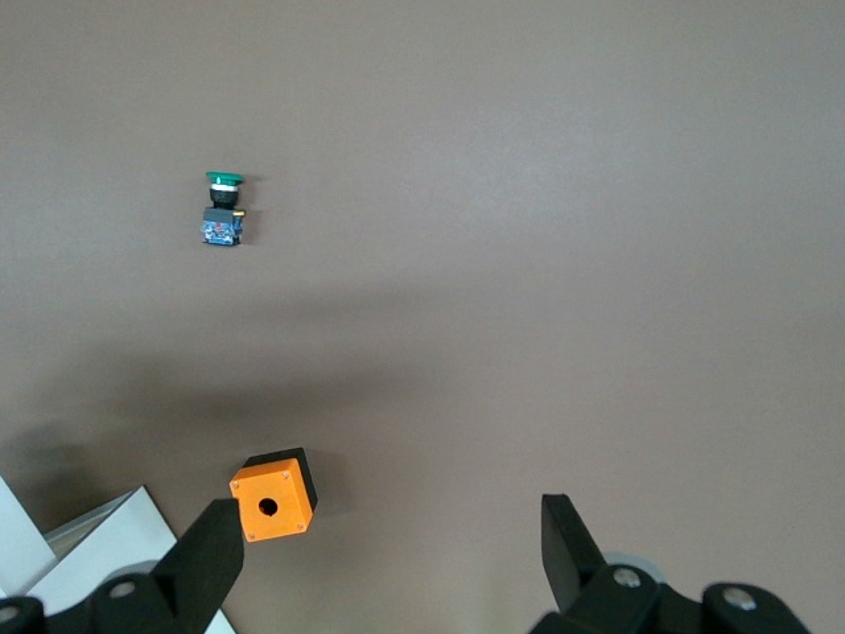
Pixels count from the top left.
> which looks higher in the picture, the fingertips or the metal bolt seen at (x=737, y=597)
the fingertips
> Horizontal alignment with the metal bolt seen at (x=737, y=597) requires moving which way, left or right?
right
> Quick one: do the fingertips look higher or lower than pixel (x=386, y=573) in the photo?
higher
